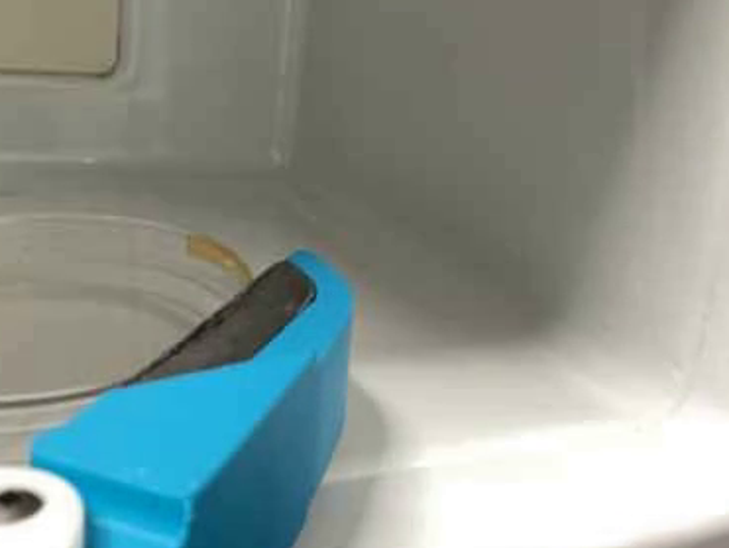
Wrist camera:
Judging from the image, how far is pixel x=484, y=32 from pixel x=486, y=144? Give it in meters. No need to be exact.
0.03
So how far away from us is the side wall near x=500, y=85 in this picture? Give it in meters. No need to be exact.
0.26
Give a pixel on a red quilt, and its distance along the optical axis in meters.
no red quilt in this image
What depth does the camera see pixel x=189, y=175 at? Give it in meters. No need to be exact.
0.39
